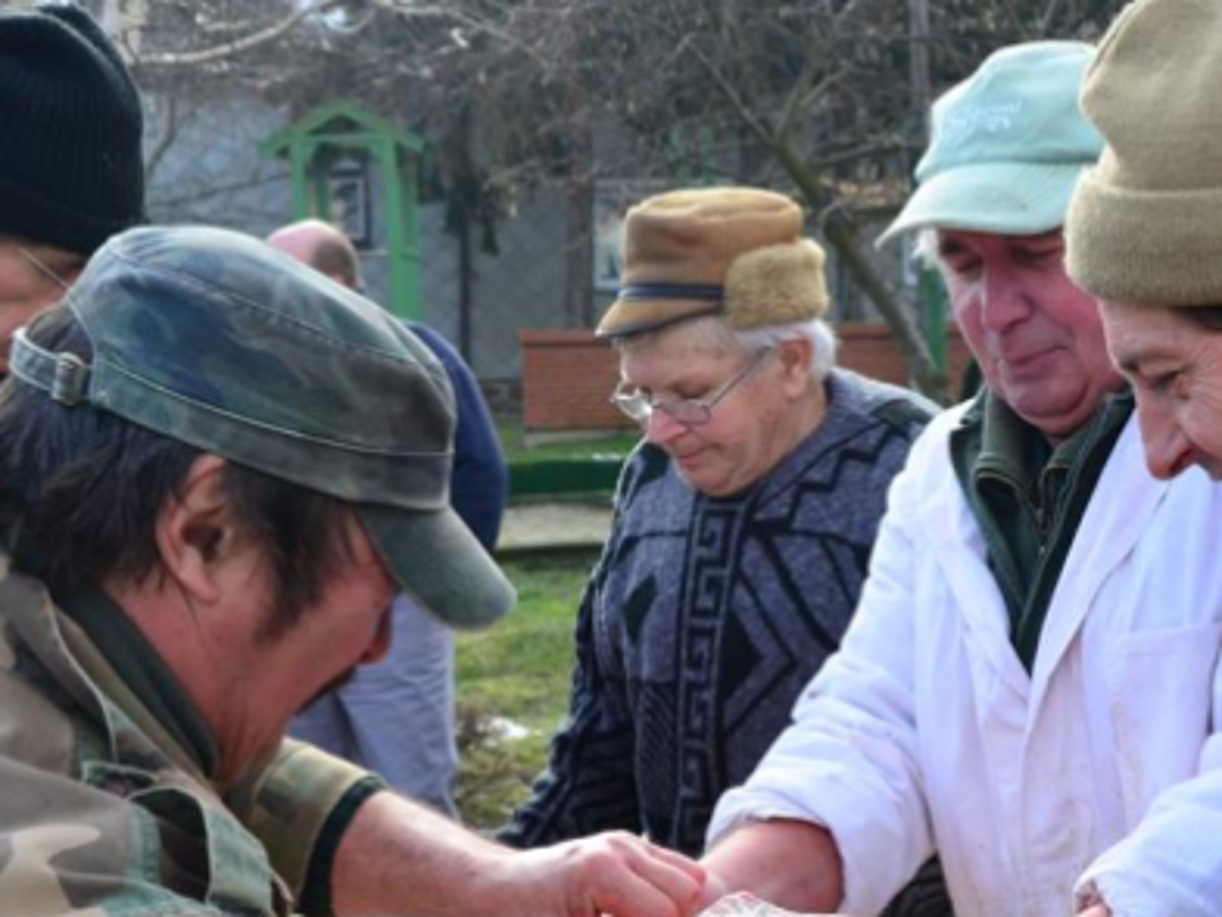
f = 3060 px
<question>I want to know how far the older man with glasses at <721, 525> is from the camera. (Unit: feet) Reply in plain English.</question>
<answer>I'd say 9.2ft.</answer>
<question>What's farther from the viewpoint: the green baseball cap at <282, 391> or the eyeglasses at <684, 407>? Reply in plain English.</question>
<answer>The eyeglasses, it's more distant.</answer>
<question>Looking at this photo, what's the depth of the spot at pixel <1005, 849>, in feet? Reply in plain English.</question>
<answer>Close to 7.1ft.</answer>
<question>Tell me how far into the scene the spot at pixel <1158, 260> sits, measured from the camera. (Unit: feet) Reply in plain English.</question>
<answer>Close to 5.6ft.</answer>
<question>Taking 14ft as the threshold, is the spot at pixel <1207, 157> beyond it from the camera? Return a boolean.</question>
<answer>false</answer>
<question>I'd like the distance from the camera to the spot at pixel <1002, 216>. (Unit: feet) Reply in plain English.</question>
<answer>The camera is 7.0ft from the spot at pixel <1002, 216>.</answer>
